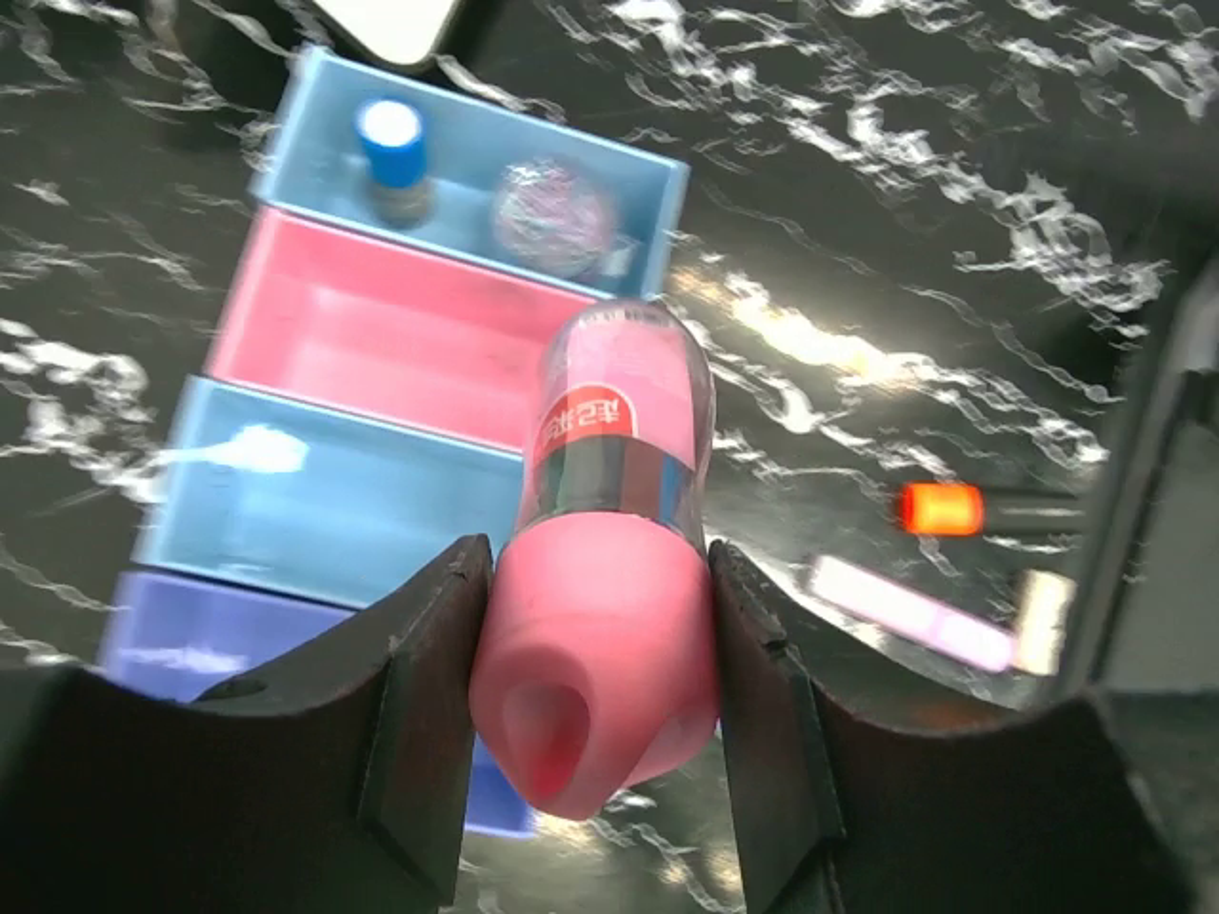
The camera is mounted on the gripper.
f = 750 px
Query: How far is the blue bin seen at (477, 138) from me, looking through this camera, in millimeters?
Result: 348 mm.
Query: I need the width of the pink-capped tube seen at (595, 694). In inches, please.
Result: 1.5 in.
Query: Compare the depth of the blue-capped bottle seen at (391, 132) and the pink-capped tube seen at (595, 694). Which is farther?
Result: The blue-capped bottle.
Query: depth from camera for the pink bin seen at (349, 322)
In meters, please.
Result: 0.371 m.
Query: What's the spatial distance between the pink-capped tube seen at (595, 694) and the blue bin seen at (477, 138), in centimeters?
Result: 30.9 cm.
